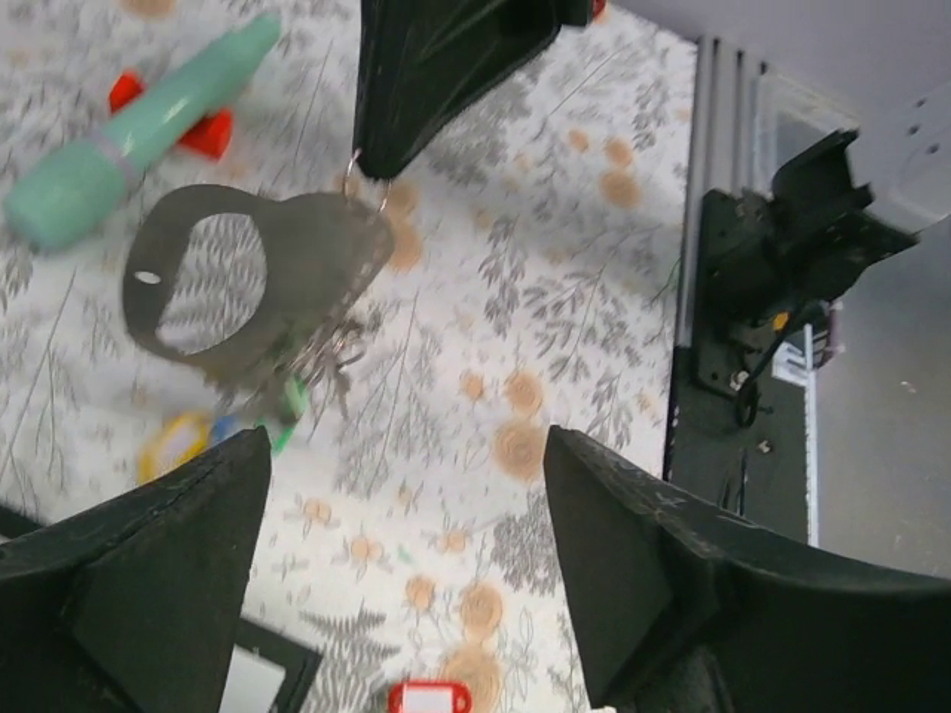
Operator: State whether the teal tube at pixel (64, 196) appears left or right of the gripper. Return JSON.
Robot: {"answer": "left"}
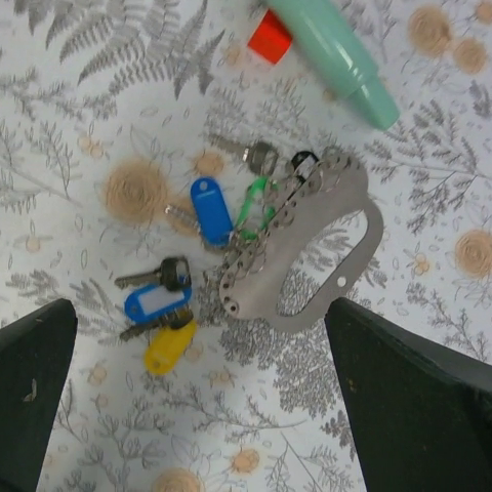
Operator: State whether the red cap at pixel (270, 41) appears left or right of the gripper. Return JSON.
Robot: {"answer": "right"}
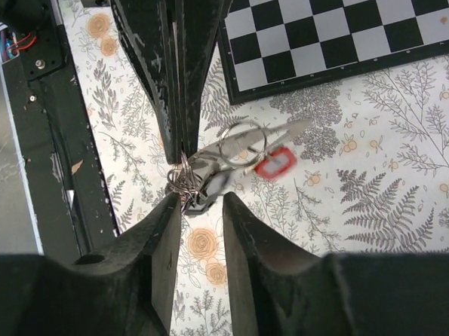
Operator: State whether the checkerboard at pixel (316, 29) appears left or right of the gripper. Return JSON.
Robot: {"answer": "right"}
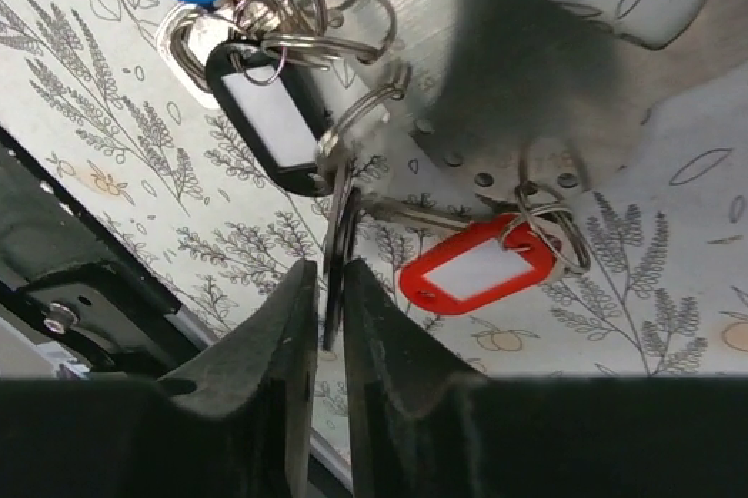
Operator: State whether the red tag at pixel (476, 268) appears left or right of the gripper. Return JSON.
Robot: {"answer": "right"}
